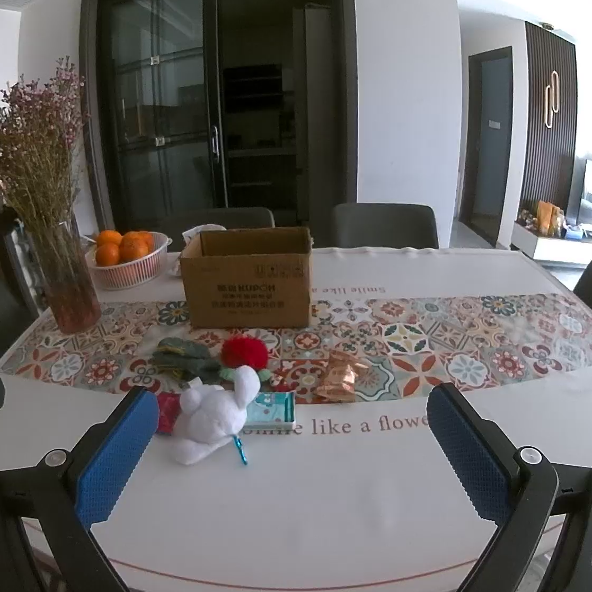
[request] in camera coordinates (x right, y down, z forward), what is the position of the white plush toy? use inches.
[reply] (-3.8, 6.0, 14.4)
